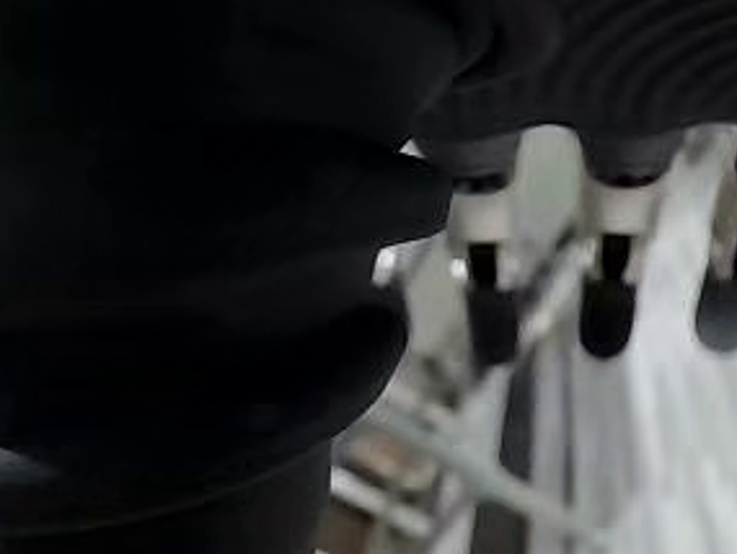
Measured from the camera, the closer of the surface at 290,102 and the surface at 596,19 is the surface at 290,102.
Measured from the camera, the closer of the surface at 128,208 and the surface at 601,47 is the surface at 128,208.
Measured from the camera, the closer of the surface at 549,29 and the surface at 671,120 is the surface at 549,29.
The camera sees the surface at 647,81 at a depth of 9.1 cm.
From the surface at 596,19 to the surface at 671,120 it is 2.3 cm.
A string stretched from the surface at 290,102 to the surface at 549,29 would measure 2.7 cm.
The 3D distance between the surface at 601,47 and the surface at 128,208 comes to 5.6 cm.
